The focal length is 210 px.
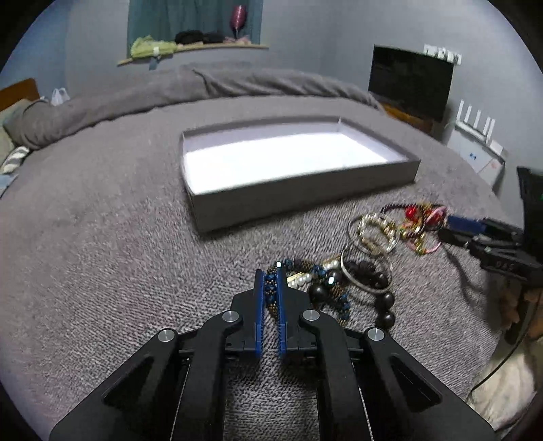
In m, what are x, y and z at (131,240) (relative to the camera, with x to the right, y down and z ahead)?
(-0.123, 0.015, 0.153)

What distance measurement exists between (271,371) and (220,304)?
0.170 feet

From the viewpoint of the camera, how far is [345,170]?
0.174 meters

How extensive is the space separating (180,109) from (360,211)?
0.607m

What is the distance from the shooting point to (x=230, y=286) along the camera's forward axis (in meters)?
0.129

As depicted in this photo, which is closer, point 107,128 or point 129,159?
point 129,159

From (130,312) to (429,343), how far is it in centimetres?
21.6

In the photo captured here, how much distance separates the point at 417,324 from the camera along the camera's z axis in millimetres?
119

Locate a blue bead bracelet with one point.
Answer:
(270, 288)

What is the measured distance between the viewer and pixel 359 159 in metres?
0.283

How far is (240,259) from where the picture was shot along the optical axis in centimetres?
14.5

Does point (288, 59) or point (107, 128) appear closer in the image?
point (107, 128)

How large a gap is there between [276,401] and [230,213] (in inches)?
5.22

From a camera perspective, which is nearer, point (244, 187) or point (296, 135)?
point (244, 187)

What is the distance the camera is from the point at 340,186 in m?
0.184

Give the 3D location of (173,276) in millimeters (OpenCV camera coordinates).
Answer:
(-68, 37, 131)

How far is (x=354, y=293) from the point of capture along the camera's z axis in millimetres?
132

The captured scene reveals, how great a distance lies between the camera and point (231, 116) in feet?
1.436
